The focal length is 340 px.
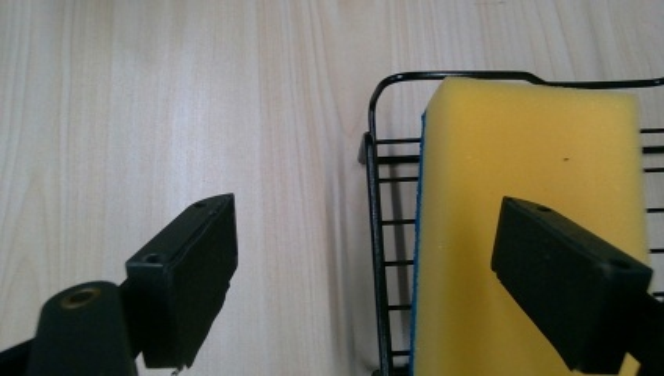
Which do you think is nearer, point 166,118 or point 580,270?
point 580,270

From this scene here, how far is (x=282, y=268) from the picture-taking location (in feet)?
0.569

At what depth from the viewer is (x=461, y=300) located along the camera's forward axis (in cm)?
11.1

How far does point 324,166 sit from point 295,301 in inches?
2.80

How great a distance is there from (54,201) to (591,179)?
9.59 inches

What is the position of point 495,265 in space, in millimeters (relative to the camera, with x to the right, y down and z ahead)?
(48, 22, 99)

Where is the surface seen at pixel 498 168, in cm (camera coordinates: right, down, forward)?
(5.9, -0.7, 11.9)

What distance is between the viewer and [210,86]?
0.189 meters

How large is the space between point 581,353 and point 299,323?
5.09 inches

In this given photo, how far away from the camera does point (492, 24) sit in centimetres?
19.9

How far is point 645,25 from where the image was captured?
0.657ft

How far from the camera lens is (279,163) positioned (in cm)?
18.3

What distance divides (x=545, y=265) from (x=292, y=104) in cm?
14.9

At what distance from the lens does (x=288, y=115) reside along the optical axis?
0.187 m

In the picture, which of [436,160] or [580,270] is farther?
[436,160]

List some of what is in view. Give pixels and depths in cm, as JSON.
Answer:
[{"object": "sponge", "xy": [498, 151], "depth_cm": 12.0}]

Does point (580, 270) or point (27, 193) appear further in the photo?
point (27, 193)

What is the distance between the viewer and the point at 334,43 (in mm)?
195
